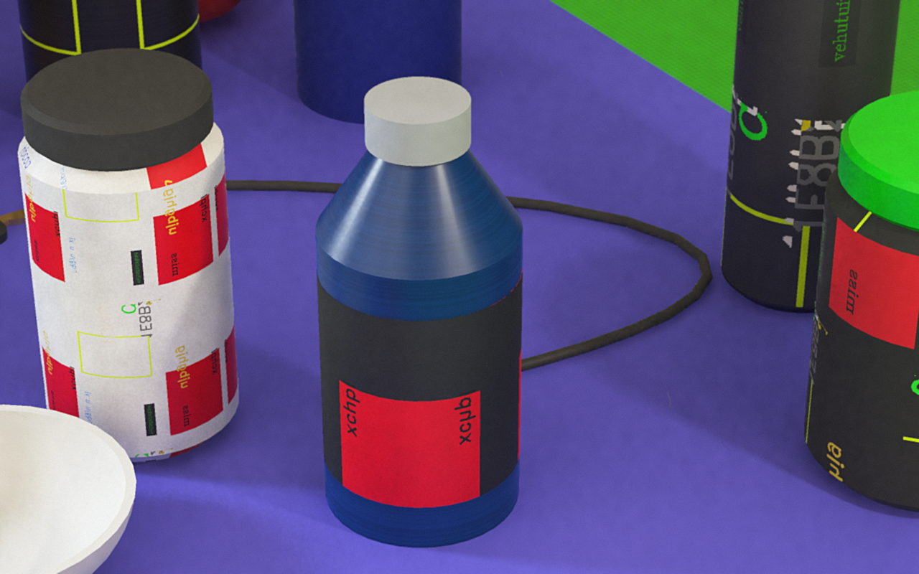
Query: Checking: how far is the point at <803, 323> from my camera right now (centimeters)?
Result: 79.5 cm
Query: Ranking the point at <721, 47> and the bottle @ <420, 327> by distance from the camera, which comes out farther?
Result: the point at <721, 47>
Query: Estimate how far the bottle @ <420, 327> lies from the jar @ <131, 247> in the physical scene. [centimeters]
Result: 9.5 cm
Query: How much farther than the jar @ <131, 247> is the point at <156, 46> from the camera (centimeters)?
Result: 22.0 cm
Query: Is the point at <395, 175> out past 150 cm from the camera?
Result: no
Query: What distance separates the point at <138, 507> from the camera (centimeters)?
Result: 70.3 cm
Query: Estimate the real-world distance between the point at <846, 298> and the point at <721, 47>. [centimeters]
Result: 234.4 cm
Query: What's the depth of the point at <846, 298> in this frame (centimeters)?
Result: 67.5 cm
